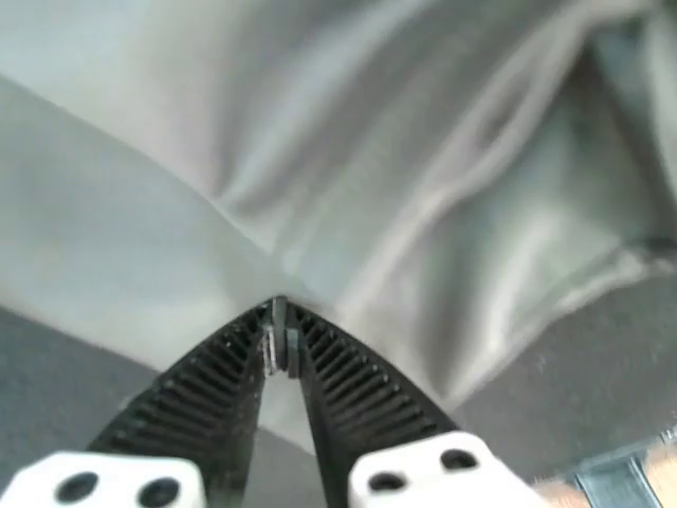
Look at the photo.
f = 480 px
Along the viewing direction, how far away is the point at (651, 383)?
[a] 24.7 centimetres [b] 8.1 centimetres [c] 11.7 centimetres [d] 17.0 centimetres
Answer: d
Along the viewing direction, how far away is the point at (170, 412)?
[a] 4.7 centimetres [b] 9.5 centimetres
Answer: b
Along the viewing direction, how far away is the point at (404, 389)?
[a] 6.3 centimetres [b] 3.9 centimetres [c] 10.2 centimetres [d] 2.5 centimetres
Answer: c
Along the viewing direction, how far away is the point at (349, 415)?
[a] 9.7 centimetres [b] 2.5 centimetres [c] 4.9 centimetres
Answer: a
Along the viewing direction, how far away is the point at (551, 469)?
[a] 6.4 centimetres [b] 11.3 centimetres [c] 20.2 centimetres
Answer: c
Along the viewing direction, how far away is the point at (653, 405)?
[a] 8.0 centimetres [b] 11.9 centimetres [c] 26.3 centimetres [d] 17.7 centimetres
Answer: d
